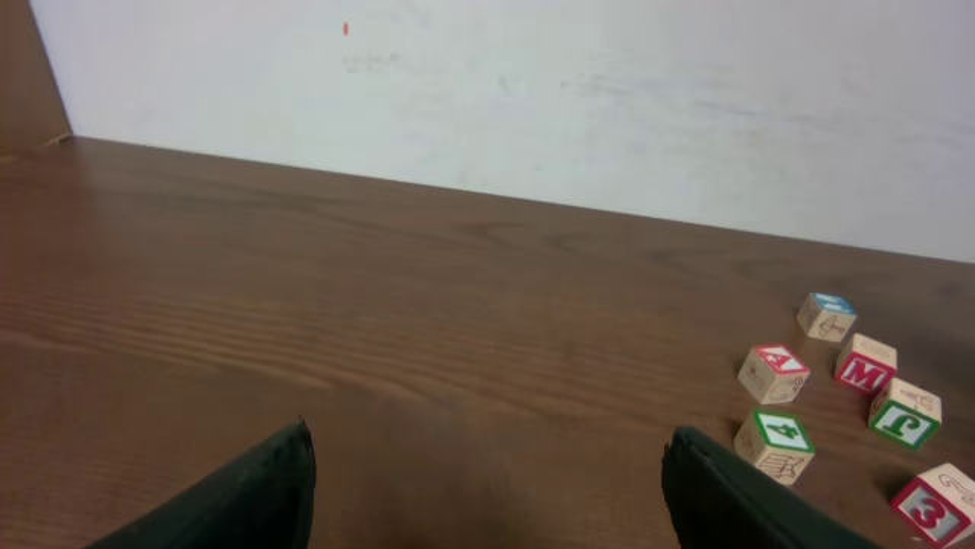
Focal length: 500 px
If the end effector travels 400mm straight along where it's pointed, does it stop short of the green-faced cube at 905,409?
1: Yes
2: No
2
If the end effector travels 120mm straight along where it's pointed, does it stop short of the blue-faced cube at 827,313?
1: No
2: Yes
2
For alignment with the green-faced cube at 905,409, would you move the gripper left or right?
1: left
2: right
2
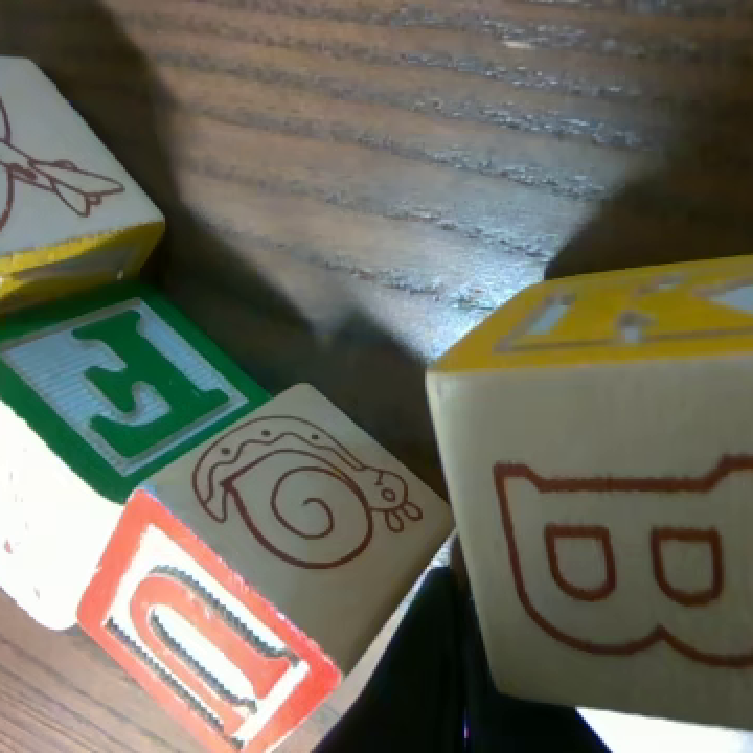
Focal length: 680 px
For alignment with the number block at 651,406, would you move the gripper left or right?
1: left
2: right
2
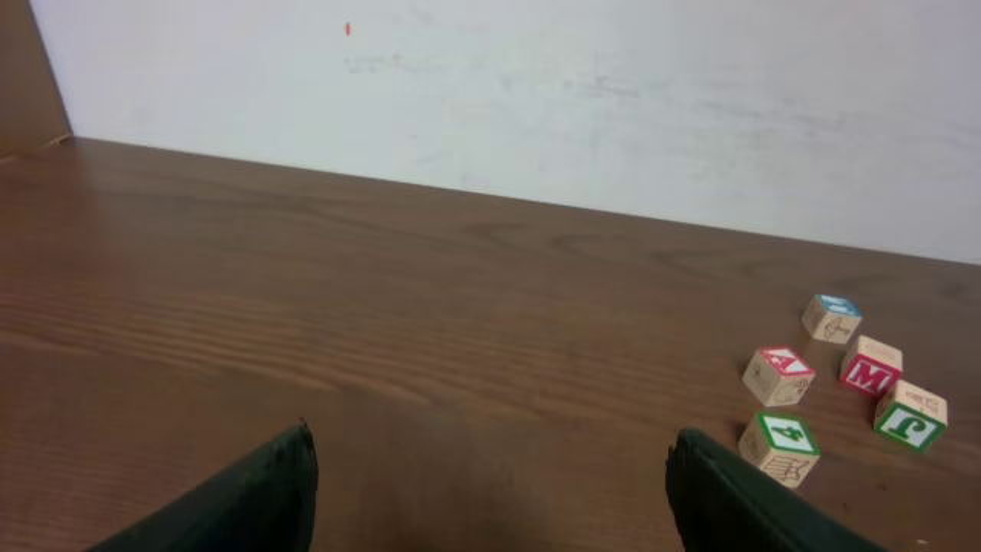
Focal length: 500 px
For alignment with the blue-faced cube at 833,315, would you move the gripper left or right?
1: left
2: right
2
